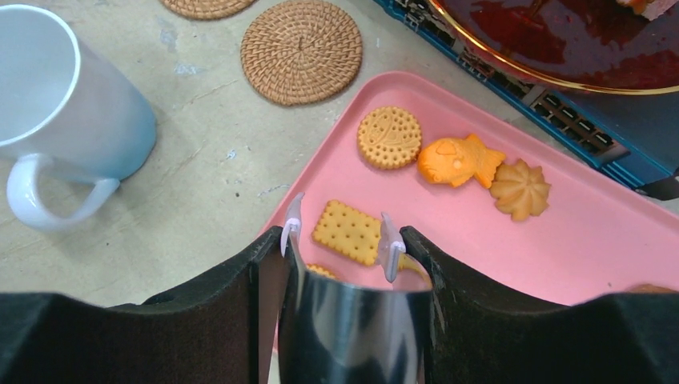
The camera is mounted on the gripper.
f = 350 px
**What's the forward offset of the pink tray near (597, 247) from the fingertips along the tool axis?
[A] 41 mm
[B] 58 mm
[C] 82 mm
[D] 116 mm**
[A]

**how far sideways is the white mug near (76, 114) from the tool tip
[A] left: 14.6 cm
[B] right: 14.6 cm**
[A]

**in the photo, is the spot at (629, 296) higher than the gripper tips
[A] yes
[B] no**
[B]

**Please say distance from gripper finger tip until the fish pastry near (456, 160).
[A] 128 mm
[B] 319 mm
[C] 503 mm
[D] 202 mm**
[A]

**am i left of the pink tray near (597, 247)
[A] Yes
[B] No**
[A]

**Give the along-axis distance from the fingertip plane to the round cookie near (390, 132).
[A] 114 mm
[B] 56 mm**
[A]

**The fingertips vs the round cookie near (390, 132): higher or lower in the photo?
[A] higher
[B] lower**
[B]

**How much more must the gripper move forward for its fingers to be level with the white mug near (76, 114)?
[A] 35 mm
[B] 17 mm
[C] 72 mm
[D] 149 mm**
[C]

